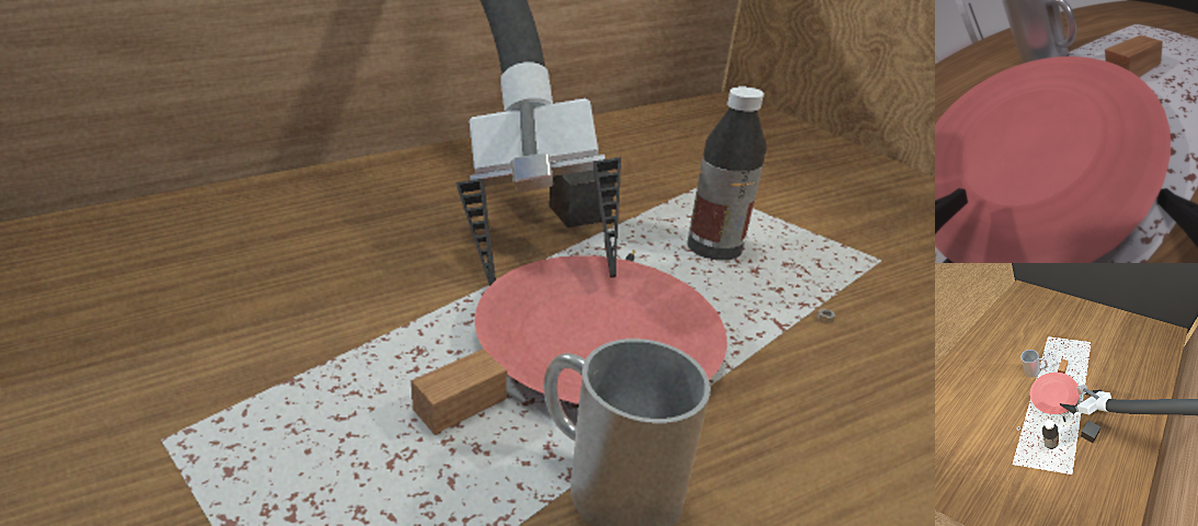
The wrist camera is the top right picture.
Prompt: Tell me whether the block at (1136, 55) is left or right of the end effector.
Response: right

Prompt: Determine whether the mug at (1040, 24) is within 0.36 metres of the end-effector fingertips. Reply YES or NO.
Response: YES

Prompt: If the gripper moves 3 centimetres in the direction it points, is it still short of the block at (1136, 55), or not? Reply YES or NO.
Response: YES

